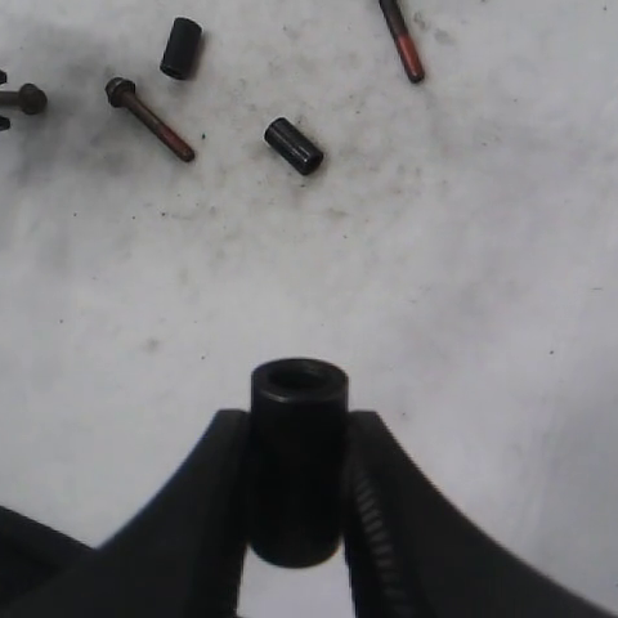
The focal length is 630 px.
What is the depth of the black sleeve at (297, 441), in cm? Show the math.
Real size ≈ 3.6 cm
Edges: (294, 568), (300, 358)
Size in the image = √((300 - 294)² + (568 - 358)²) = 210 px
Depth = focal length · real size / size in the image = 630 · 3.6 / 210 = 10.8 cm
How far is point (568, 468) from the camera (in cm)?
31.3
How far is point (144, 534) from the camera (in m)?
0.075
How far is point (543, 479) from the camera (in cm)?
31.5
